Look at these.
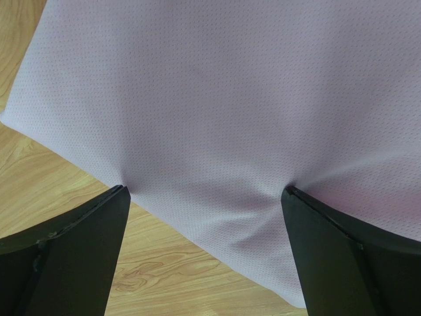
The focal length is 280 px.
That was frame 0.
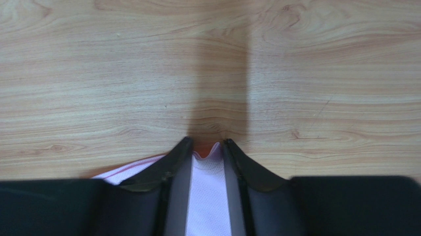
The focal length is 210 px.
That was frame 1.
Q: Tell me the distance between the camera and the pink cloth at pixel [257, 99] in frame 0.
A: 0.131 m
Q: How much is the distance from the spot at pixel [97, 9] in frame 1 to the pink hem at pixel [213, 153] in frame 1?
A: 0.115 m
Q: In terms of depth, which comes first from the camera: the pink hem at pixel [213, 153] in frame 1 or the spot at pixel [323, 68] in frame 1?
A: the spot at pixel [323, 68] in frame 1
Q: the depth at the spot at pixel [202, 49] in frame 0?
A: 0.125 m
